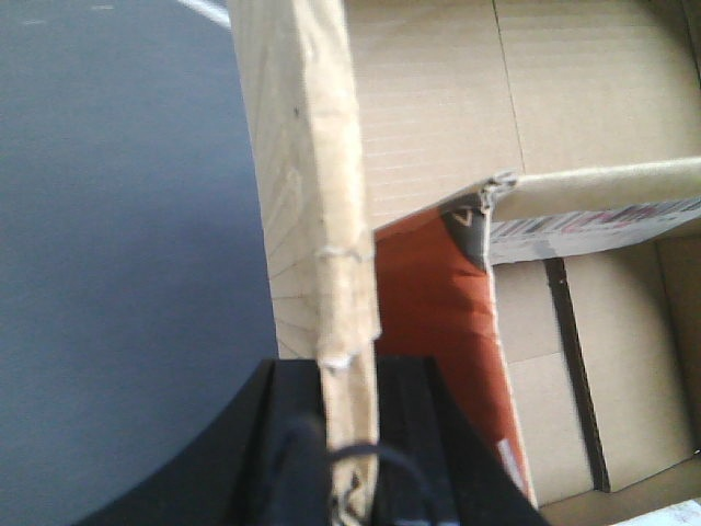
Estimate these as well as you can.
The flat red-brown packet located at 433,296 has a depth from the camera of 14.7cm.
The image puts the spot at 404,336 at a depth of 16.3cm.
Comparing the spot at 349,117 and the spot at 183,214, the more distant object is the spot at 183,214.
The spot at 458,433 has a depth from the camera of 8.8cm.
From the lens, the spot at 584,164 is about 32.1cm away.
